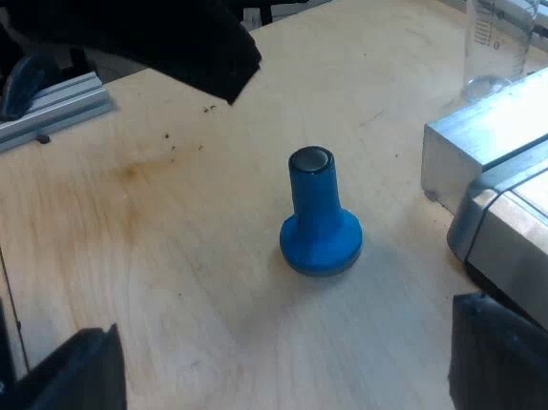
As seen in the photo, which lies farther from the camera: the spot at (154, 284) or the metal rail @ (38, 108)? metal rail @ (38, 108)
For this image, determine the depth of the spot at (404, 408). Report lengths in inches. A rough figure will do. 11
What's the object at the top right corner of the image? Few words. Clear beaker with graduation marks
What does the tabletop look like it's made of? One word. Wood
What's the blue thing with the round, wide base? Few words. Blue flanged cylinder with a grey top
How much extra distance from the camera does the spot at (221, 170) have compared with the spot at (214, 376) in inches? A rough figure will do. 5
